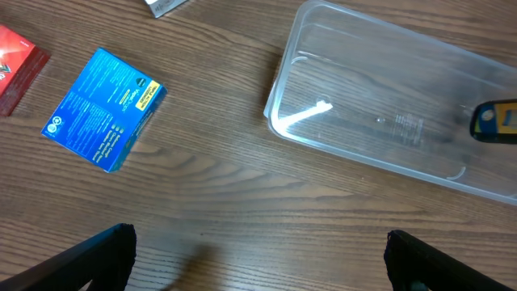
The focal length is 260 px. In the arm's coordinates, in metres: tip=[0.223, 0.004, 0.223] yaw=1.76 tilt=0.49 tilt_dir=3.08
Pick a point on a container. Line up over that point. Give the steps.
Container: pixel (279, 113)
Where the gripper would land: (232, 176)
Gap right in the image ≈ 0.057 m
Gap up in the image ≈ 0.080 m
Image right, in the arm's axes = (cos(yaw), sin(yaw)) = (cos(1.76), sin(1.76)) = (-0.188, 0.982)
Image up, in the arm's axes = (-sin(yaw), cos(yaw)) = (-0.982, -0.188)
Move = gap right · image right + gap up · image up = 0.057 · (-0.188, 0.982) + 0.080 · (-0.982, -0.188) = (-0.089, 0.041) m
Target = tip + move = (0.223, 0.004) + (-0.089, 0.041) = (0.134, 0.045) m
Distance to move = √((-0.089)² + 0.041²) = 0.098 m
Lined up already (within 0.02 m)? 0.098 ≥ 0.02, so no
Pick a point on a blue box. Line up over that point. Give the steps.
Blue box: pixel (104, 108)
Where the gripper would land: (232, 176)
Gap right in the image ≈ -0.140 m
Gap up in the image ≈ 0.075 m
Image right, in the arm's axes = (cos(yaw), sin(yaw)) = (cos(1.76), sin(1.76)) = (-0.188, 0.982)
Image up, in the arm's axes = (-sin(yaw), cos(yaw)) = (-0.982, -0.188)
Move = gap right · image right + gap up · image up = -0.140 · (-0.188, 0.982) + 0.075 · (-0.982, -0.188) = (-0.047, -0.152) m
Target = tip + move = (0.223, 0.004) + (-0.047, -0.152) = (0.176, -0.148) m
Distance to move = √((-0.047)² + (-0.152)²) = 0.159 m
Lined up already (within 0.02 m)? 0.159 ≥ 0.02, so no
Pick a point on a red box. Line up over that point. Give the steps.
Red box: pixel (16, 69)
Where the gripper would land: (232, 176)
Gap right in the image ≈ -0.227 m
Gap up in the image ≈ 0.114 m
Image right, in the arm's axes = (cos(yaw), sin(yaw)) = (cos(1.76), sin(1.76)) = (-0.188, 0.982)
Image up, in the arm's axes = (-sin(yaw), cos(yaw)) = (-0.982, -0.188)
Move = gap right · image right + gap up · image up = -0.227 · (-0.188, 0.982) + 0.114 · (-0.982, -0.188) = (-0.069, -0.244) m
Target = tip + move = (0.223, 0.004) + (-0.069, -0.244) = (0.154, -0.240) m
Distance to move = √((-0.069)² + (-0.244)²) = 0.254 m
Lined up already (within 0.02 m)? 0.254 ≥ 0.02, so no
